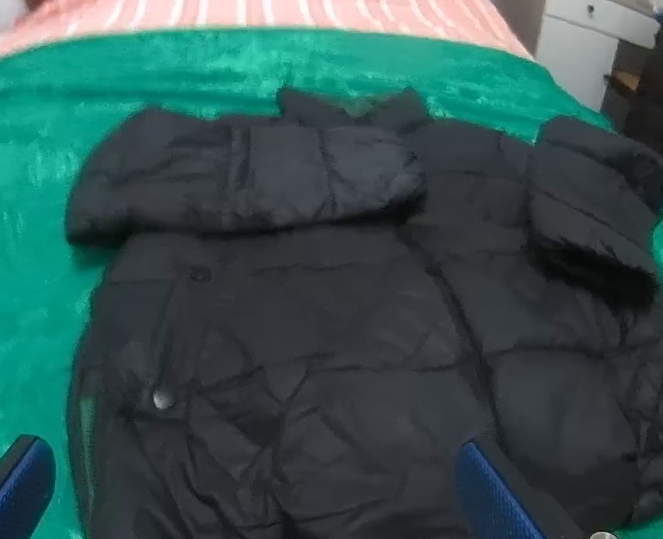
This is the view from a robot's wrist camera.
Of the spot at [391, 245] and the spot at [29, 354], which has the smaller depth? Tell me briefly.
That would be the spot at [29, 354].
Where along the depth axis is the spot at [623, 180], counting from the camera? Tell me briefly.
About 46.8 cm.
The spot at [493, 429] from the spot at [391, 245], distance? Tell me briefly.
Best guess: 18.7 cm.
